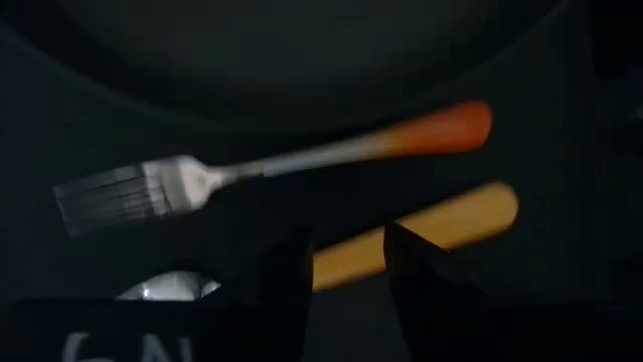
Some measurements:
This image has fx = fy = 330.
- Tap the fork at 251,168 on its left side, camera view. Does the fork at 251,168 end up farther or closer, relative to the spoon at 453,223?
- closer
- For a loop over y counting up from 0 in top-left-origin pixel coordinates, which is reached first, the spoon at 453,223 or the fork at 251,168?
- the fork
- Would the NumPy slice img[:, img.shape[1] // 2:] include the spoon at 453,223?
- yes
